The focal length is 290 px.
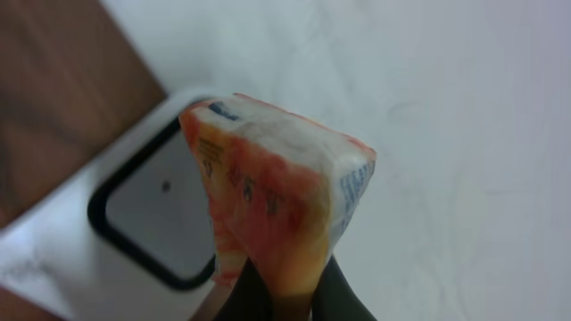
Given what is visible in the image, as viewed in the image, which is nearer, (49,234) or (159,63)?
(49,234)

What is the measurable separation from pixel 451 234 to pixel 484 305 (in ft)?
0.284

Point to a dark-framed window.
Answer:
(153,214)

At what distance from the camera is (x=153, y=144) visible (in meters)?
0.123

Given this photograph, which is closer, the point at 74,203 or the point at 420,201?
the point at 74,203

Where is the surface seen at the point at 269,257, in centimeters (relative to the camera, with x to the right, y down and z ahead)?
(-0.3, 2.4, 7.1)

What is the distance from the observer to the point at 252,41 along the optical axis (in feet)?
0.587

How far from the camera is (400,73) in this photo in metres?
0.167

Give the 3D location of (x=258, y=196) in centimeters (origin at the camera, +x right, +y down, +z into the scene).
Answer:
(-0.6, 0.9, 7.0)

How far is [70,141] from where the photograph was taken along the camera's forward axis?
169 mm

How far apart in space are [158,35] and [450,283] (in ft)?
0.972

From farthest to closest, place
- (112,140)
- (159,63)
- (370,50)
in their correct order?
1. (159,63)
2. (112,140)
3. (370,50)

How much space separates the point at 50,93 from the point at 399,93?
0.205 m

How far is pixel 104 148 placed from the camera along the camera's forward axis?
0.603ft

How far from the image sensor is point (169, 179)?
0.421ft

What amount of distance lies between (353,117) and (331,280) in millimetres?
134

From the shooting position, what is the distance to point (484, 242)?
202mm

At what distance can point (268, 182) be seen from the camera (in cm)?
6.7
